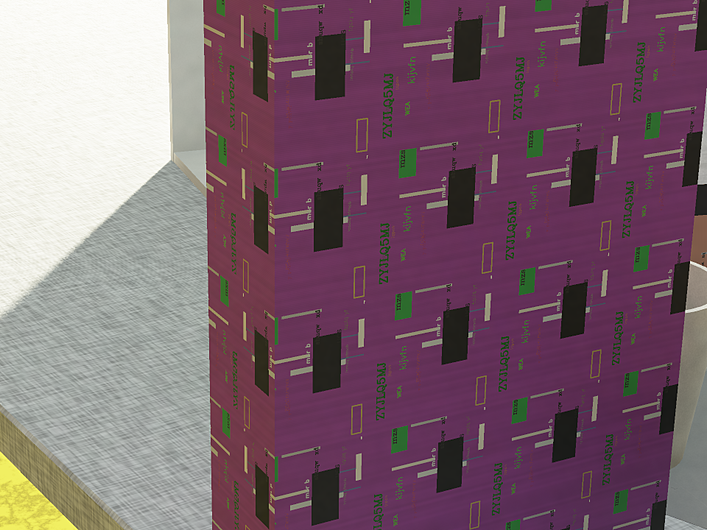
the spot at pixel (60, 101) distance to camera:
143.1 centimeters
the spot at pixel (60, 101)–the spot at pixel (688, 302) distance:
75.5 centimeters
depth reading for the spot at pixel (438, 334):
63.9 centimeters
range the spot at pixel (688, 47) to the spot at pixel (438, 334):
15.3 centimeters
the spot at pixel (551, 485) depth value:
69.6 centimeters
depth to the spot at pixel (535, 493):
69.3 centimeters
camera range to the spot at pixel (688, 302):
83.0 centimeters
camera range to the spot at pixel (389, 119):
59.6 centimeters
